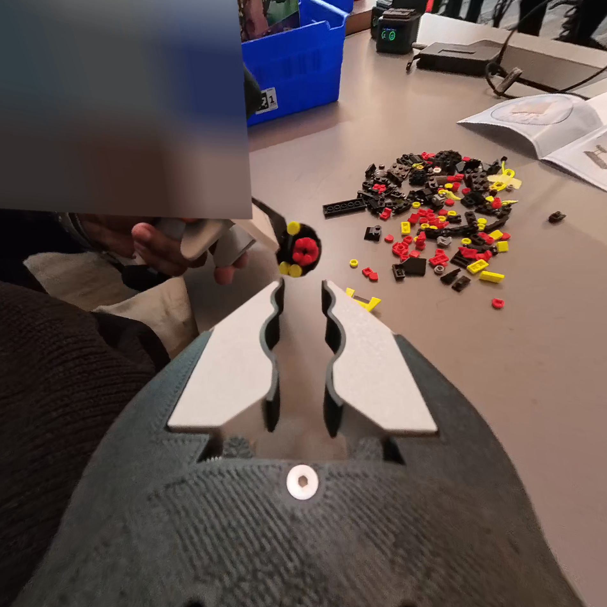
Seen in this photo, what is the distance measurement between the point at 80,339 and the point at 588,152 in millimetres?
534

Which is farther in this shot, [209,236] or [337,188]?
[337,188]

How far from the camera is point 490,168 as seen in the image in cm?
30.4

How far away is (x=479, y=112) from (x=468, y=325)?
36.5 centimetres

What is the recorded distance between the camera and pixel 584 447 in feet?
0.516

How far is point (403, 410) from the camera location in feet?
0.221

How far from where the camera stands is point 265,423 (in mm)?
73

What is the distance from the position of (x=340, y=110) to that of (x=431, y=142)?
0.178 m

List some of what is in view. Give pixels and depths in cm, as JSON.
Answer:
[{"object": "blue bin", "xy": [293, 64], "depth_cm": 39.3}, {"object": "round black assembly", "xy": [298, 250], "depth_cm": 14.8}, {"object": "grey table", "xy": [412, 329], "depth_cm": 21.3}, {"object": "open booklet", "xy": [545, 130], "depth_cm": 30.8}]

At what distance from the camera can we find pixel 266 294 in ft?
0.379

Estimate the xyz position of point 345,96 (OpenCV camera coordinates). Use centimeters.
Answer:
(7.6, -37.6, 46.8)

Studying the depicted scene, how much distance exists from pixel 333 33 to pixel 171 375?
0.518 metres

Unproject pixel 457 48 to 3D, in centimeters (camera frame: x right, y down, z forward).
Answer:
(27.7, -45.7, 46.3)

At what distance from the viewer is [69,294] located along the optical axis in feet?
4.182

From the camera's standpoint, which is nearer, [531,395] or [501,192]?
[531,395]

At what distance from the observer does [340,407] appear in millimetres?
71

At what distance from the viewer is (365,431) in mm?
67

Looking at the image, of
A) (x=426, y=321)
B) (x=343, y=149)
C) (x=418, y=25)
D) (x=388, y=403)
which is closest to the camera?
(x=388, y=403)
